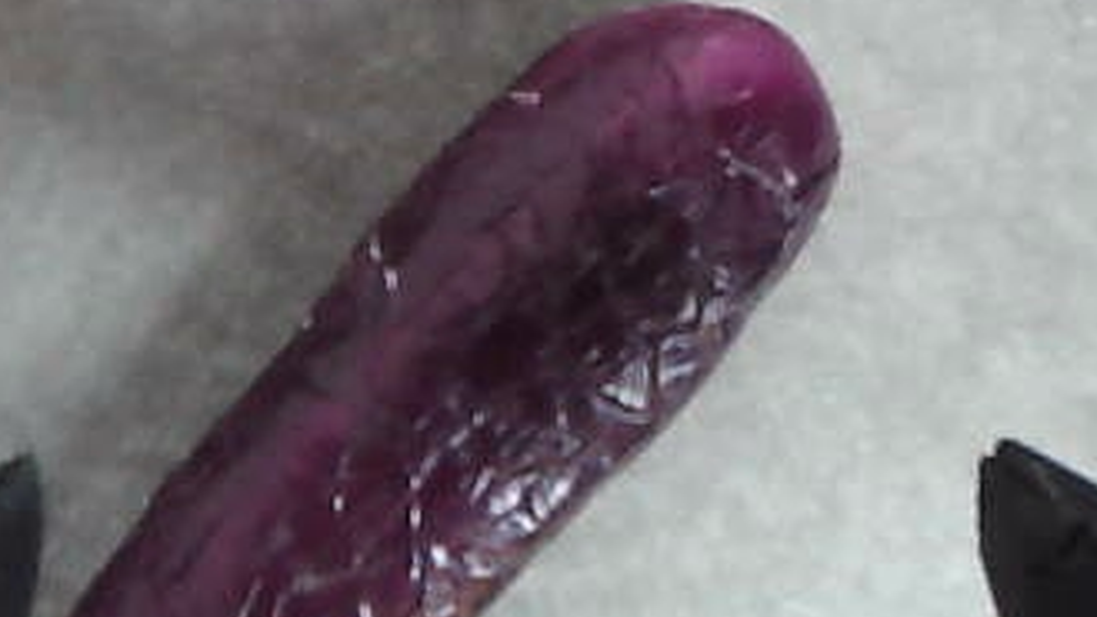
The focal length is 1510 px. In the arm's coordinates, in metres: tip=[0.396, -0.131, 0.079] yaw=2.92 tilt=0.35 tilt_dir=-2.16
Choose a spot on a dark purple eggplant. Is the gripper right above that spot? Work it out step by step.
Dark purple eggplant: at (575, 258)
Where the gripper would land: (476, 427)
Error right in the image ≈ 0.011 m
Error up in the image ≈ 0.019 m
Image right, in the arm's axes = (cos(yaw), sin(yaw)) = (cos(2.92), sin(2.92)) = (-0.976, 0.220)
Image up, in the arm's axes = (-sin(yaw), cos(yaw)) = (-0.220, -0.976)
Move = error right · image right + error up · image up = 0.011 · (-0.976, 0.220) + 0.019 · (-0.220, -0.976) = (-0.015, -0.016) m
New position = tip + move = (0.396, -0.131) + (-0.015, -0.016) = (0.381, -0.147) m
Distance to move = √((-0.015)² + (-0.016)²) = 0.022 m
Lined up (within 0.02 m)? 0.022 ≥ 0.02, so no
